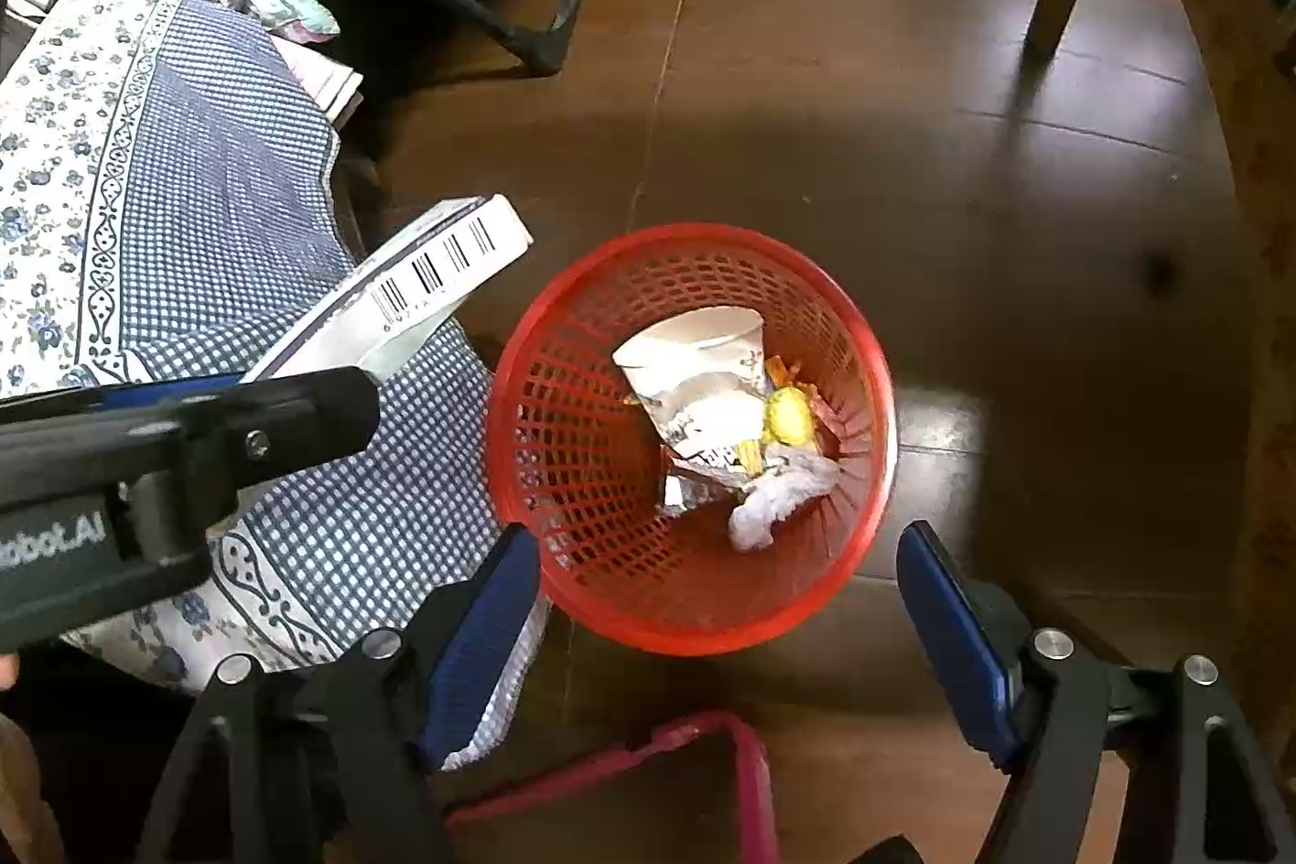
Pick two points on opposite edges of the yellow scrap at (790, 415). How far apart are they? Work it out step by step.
Real size ≈ 3.8 cm
Edge pixels: (790, 386), (790, 445)
Size in pixels = 445 − 386 = 59 px
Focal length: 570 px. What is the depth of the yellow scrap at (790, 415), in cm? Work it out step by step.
Distance = focal length × real size ÷ size in pixels = 570 × 3.8 ÷ 59 = 36.7 cm
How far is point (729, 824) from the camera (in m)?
0.386
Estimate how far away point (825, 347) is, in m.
0.296
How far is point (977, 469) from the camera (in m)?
0.393
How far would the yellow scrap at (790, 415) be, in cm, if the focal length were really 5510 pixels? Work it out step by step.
Distance = focal length × real size ÷ size in pixels = 5510 × 3.8 ÷ 59 = 354.9 cm
